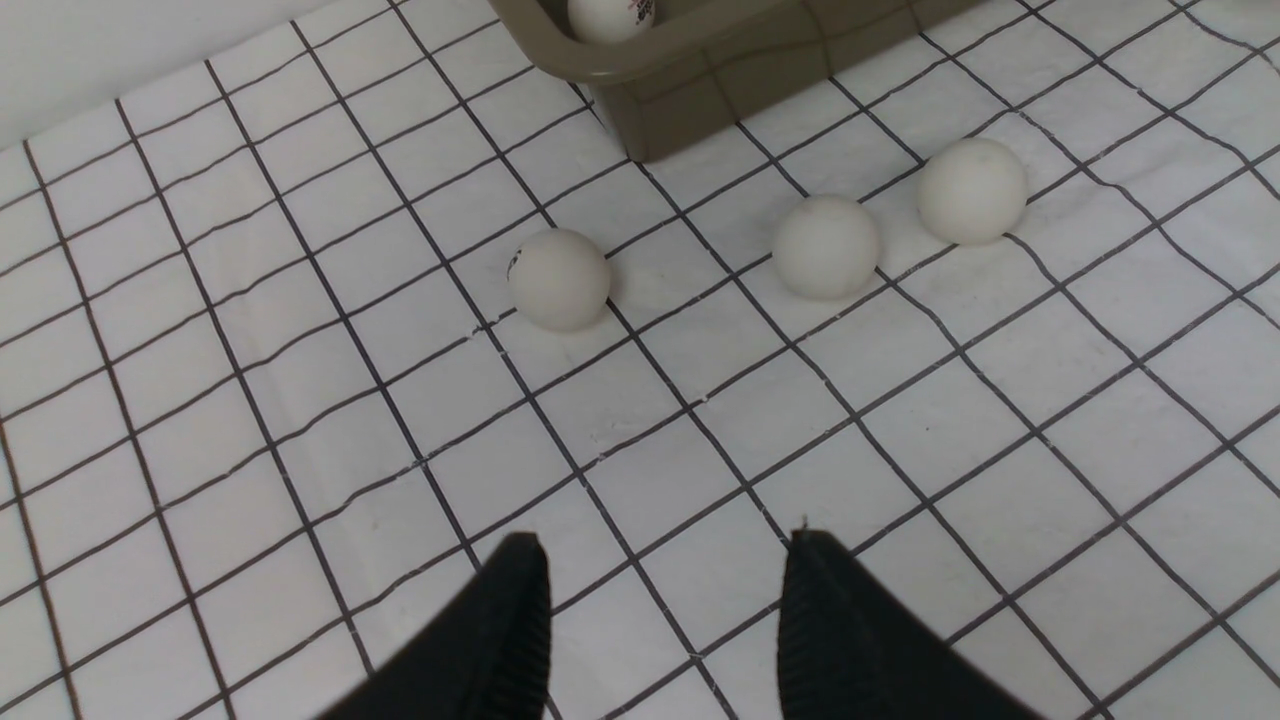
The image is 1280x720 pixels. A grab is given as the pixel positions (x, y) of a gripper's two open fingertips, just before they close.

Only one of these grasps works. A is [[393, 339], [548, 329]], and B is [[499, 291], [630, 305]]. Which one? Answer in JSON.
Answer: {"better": "B", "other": "finger_hits_object"}

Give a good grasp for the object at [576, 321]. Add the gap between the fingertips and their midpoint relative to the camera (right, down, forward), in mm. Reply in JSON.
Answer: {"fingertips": [[548, 377], [577, 221]], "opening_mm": 73, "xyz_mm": [-32, -31, 360]}

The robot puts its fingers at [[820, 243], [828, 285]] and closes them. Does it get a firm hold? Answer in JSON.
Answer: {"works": false, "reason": "too_narrow"}

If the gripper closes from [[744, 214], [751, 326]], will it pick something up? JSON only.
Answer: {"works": false, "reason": "slips"}

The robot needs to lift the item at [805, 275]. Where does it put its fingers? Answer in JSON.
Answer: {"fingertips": [[722, 272], [929, 261]]}

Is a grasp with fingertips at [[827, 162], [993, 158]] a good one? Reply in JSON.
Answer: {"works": false, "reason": "slips"}

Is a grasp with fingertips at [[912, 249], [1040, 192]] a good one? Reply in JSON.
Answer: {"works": true}

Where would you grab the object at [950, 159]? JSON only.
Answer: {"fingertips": [[874, 202], [1061, 210]]}

